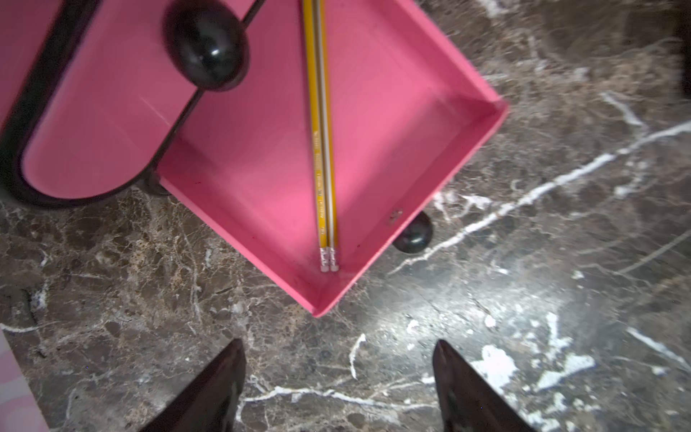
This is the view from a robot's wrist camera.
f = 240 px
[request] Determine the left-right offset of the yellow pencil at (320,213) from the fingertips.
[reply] left: 0.013 m
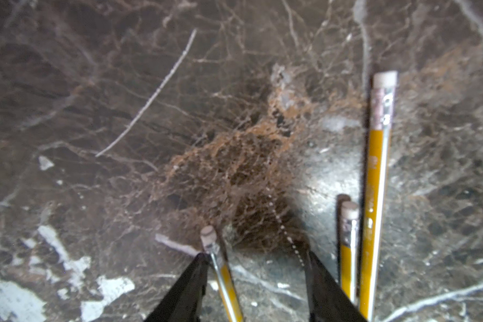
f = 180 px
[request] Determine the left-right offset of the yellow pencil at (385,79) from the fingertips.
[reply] right: 0.047 m
